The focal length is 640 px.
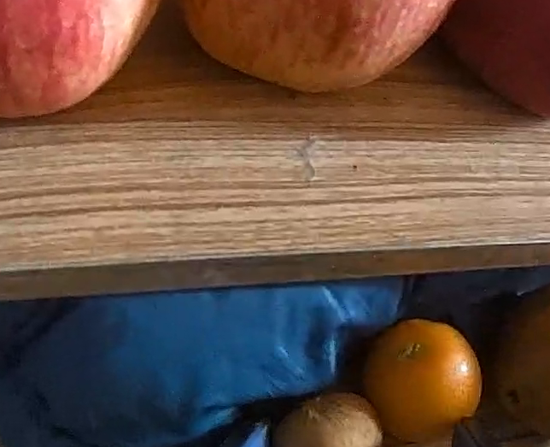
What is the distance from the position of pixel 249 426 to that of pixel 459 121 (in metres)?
0.09

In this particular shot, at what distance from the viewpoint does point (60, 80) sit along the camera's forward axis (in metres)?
0.11

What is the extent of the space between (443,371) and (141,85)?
0.10m

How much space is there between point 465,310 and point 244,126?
7.9 centimetres

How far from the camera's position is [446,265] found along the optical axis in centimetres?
13.9

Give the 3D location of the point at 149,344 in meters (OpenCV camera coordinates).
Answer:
(-0.027, 0.025, 0.131)

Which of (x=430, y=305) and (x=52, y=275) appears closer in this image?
(x=52, y=275)

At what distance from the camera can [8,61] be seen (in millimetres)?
100

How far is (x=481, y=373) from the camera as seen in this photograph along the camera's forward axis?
17.8 centimetres

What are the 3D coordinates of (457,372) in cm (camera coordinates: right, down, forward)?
(4.7, 3.8, 15.6)

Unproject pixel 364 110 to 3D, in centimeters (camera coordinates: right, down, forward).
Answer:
(2.1, -2.7, 14.9)

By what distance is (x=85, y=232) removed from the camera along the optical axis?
118 mm

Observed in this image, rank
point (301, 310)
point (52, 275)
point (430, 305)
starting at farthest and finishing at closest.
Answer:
point (430, 305) > point (301, 310) > point (52, 275)

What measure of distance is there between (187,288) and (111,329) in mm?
19

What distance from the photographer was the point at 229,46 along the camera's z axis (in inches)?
5.16

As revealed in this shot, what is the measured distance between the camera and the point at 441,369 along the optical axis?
155 mm

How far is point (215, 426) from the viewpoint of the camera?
0.14 meters

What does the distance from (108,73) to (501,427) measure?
5.87 inches

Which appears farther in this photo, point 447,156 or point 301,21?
point 447,156

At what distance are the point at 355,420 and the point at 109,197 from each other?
0.08 m

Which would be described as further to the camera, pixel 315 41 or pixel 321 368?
pixel 321 368

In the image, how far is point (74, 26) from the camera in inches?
3.98

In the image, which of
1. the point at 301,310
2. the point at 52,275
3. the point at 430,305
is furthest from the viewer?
the point at 430,305
